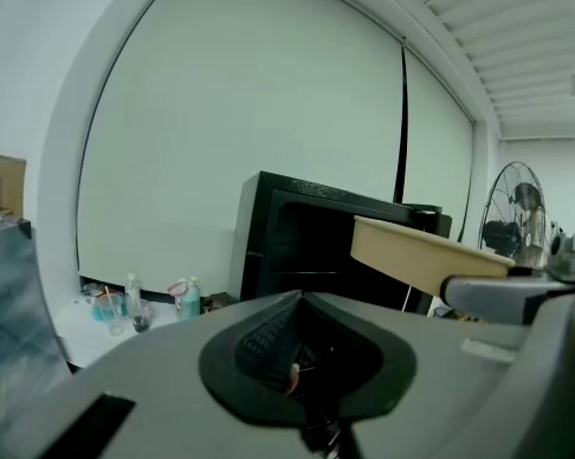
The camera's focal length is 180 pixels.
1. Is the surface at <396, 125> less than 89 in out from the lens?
yep
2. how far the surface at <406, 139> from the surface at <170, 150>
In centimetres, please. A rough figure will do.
142
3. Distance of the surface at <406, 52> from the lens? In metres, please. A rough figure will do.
0.90
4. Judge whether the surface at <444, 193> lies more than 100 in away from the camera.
nope
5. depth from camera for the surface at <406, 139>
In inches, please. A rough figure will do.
40
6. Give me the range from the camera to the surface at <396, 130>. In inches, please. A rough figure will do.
39
